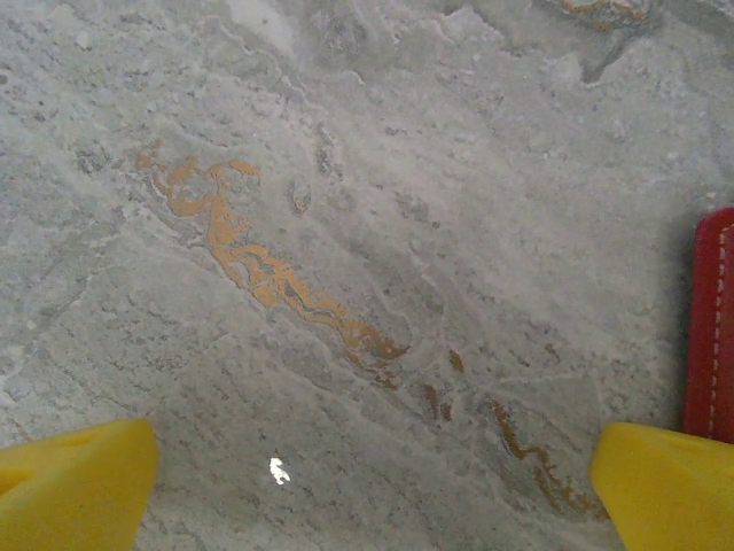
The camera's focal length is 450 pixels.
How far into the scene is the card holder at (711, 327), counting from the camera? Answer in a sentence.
The card holder at (711, 327) lies at roughly 8.6 centimeters from the camera.
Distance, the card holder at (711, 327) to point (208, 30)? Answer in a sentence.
As the crow flies, the card holder at (711, 327) to point (208, 30) is 11.9 centimeters.
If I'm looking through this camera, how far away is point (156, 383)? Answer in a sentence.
The z-distance from the camera to point (156, 383) is 9.9 centimeters.
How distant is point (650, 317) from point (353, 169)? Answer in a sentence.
The distance of point (353, 169) from point (650, 317) is about 6.7 centimeters.
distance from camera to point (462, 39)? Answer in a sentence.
Looking through the camera, point (462, 39) is about 9.1 centimeters away.
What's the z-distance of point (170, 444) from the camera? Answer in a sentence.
The estimated depth of point (170, 444) from the camera is 10.0 centimeters.
